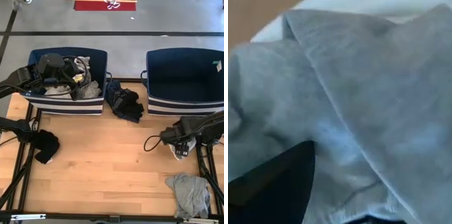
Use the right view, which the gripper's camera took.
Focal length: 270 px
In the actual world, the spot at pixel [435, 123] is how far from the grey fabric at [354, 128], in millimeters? 30 millimeters.
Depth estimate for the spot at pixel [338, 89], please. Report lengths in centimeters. 9.4 centimeters.
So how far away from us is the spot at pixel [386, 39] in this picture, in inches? 3.8 inches.
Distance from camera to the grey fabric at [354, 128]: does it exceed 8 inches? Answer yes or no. No.
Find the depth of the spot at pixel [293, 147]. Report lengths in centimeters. 10.0 centimeters.
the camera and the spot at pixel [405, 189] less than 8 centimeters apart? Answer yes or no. No.
